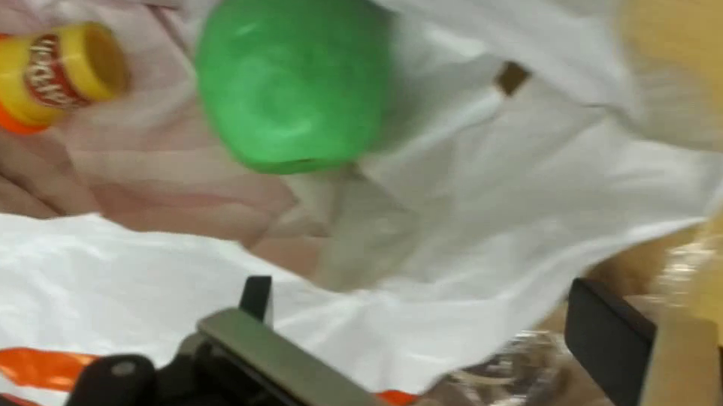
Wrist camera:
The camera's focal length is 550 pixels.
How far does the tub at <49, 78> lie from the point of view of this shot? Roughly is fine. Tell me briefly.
Maybe 246 mm.
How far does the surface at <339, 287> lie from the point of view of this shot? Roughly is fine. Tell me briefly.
Maybe 222 mm.
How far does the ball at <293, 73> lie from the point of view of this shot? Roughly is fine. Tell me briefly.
Maybe 193 mm.
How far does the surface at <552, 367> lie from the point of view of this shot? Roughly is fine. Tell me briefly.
Maybe 293 mm.
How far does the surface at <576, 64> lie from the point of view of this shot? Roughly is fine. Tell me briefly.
Maybe 154 mm.
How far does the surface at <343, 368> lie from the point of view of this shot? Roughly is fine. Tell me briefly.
Maybe 223 mm.
